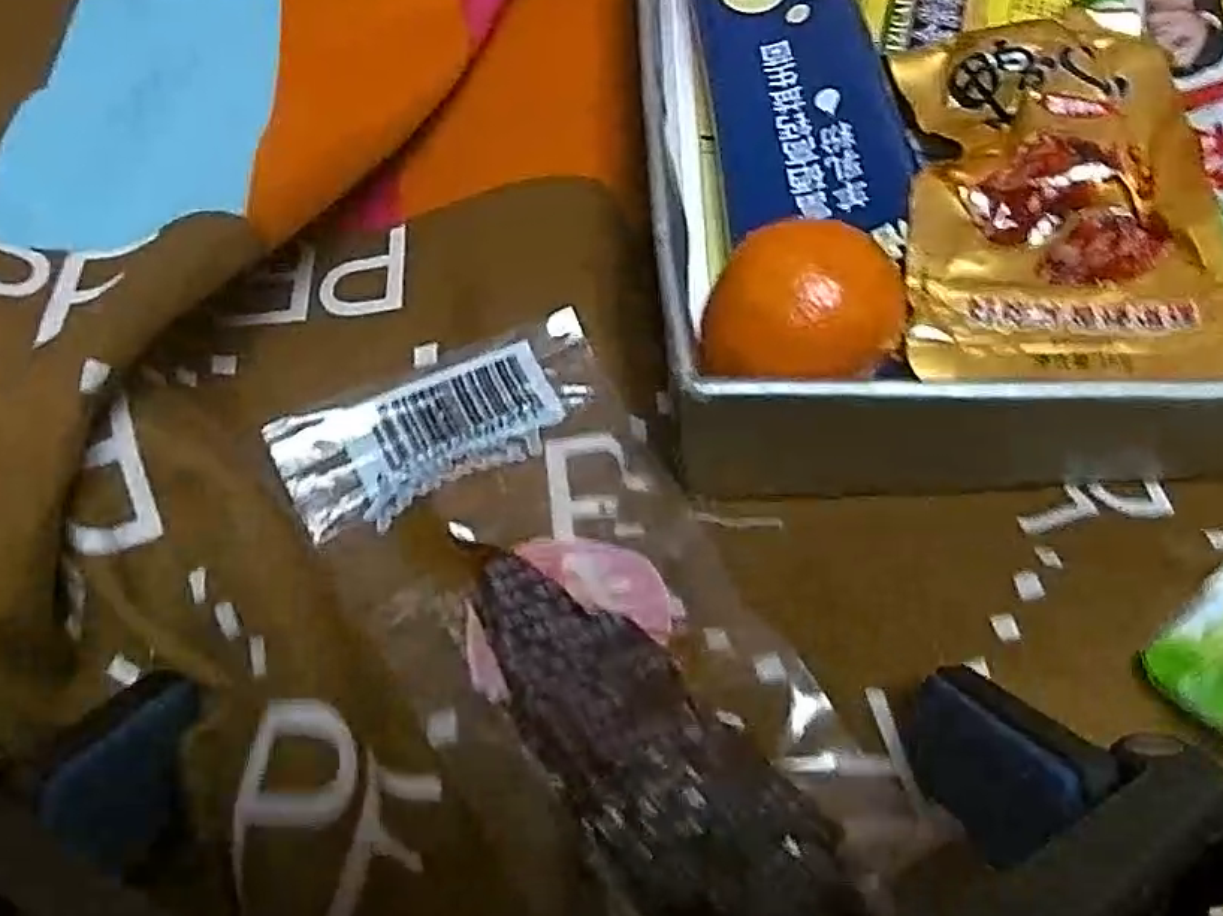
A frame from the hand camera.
In standard image coordinates, is the x value of the tray located at (1153, 429) less than half the image width? Answer in JSON.
Answer:
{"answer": "no"}
If someone accidentally deleted half the image and the mandarin located at (802, 299) vanished, which half went, right or left? Answer in JSON.
Answer:
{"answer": "right"}
For a loop over y counting down from height-1 in top-left-origin pixel coordinates, which is reached first, the dark snack or the mandarin located at (802, 299)? Answer in JSON.
Answer:
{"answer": "the dark snack"}
